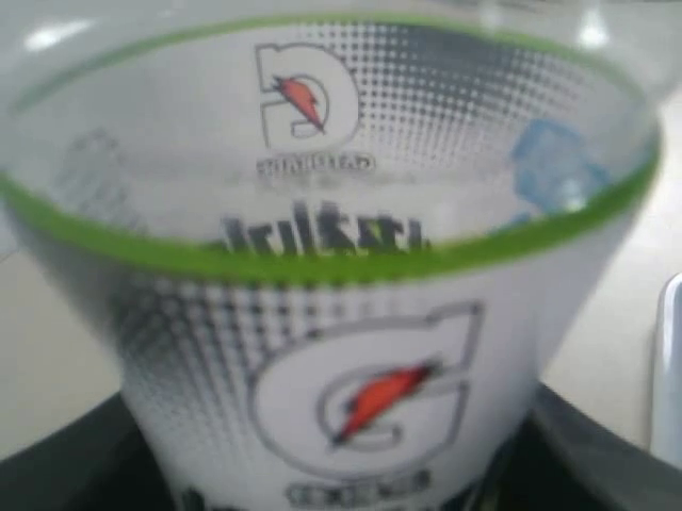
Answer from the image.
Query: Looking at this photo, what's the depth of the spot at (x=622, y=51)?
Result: Approximately 44.3 cm
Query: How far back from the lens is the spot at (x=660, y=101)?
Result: Approximately 36.0 cm
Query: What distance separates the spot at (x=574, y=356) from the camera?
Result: Approximately 19.5 cm
